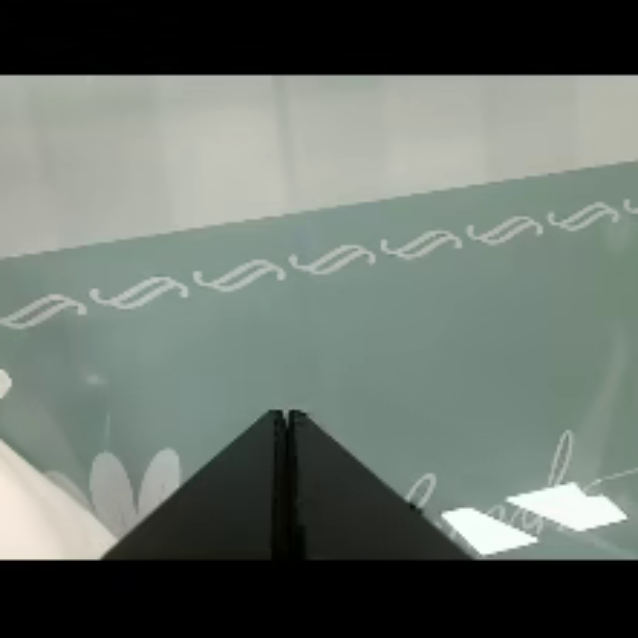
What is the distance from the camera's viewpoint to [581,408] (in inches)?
11.78

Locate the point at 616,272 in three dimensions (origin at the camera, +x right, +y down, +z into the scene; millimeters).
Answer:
(124, -19, 294)

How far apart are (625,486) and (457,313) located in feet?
0.388

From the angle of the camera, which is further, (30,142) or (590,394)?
(590,394)

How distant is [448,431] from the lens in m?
0.282

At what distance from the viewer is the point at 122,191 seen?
0.749 ft

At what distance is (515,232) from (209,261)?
0.398 ft

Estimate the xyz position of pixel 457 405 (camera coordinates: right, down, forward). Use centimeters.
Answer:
(5.6, 3.5, 28.1)

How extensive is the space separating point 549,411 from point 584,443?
24mm

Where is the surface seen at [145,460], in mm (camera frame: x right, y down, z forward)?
(-62, 51, 246)

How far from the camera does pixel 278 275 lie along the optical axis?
0.250 metres

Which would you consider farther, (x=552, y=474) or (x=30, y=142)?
(x=552, y=474)

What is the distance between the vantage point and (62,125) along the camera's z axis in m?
0.219

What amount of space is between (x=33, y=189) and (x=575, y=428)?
23.4cm

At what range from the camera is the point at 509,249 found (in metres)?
0.277

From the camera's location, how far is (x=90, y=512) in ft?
0.795

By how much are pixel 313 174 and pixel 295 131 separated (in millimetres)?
16

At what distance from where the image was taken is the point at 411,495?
0.923 feet

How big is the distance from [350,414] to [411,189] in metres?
0.088

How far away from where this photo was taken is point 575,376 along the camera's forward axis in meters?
0.296
